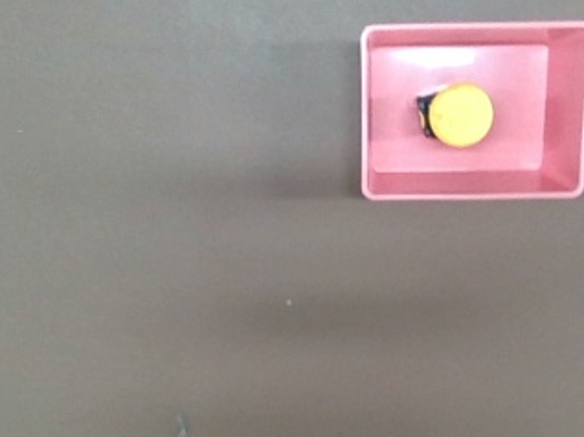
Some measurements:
Check this for me: is the yellow button wider than 88mm? (yes/no) no
If the yellow button seen at [461, 107] marks the destination, how far should the pink box seen at [531, 67] travel left/right, up/down and forward/back as the camera sees it? (Unit: millimetres) left 64mm; down 45mm; back 71mm
